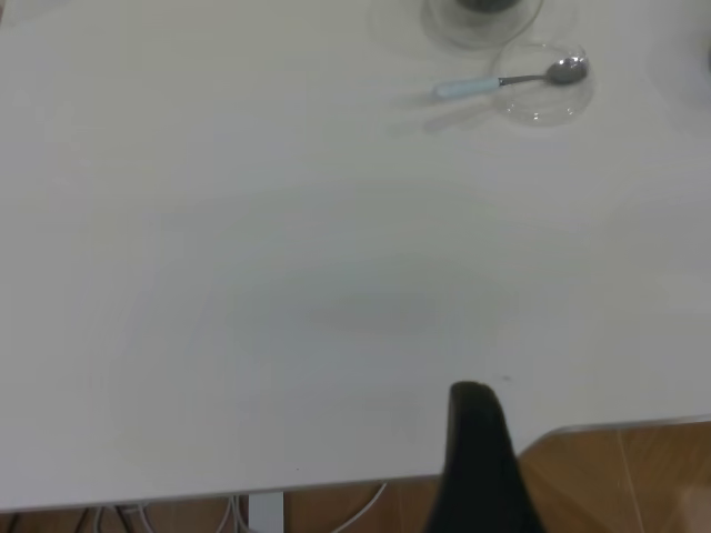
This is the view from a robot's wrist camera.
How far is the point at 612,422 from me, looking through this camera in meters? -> 0.461
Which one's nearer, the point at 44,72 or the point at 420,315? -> point at 420,315
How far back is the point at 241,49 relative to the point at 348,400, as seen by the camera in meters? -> 0.138
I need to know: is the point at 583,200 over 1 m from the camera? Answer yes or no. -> no
